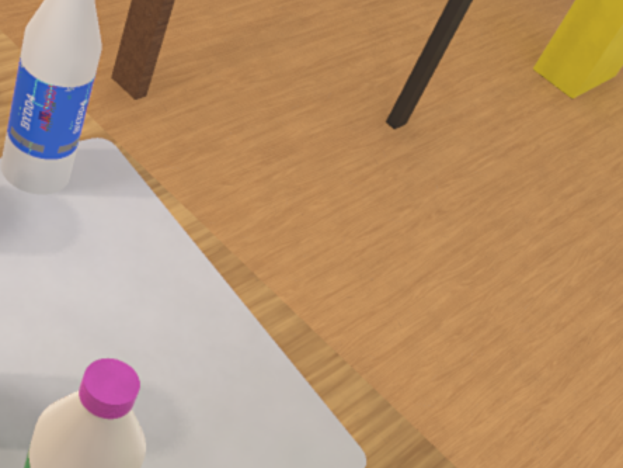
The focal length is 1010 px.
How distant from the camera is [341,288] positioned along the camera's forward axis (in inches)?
82.82

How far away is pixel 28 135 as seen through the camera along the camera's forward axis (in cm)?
81.2

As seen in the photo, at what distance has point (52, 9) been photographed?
752mm

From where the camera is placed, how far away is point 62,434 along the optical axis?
0.521m

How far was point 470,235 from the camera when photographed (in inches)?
94.26

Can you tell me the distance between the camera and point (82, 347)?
29.62 inches
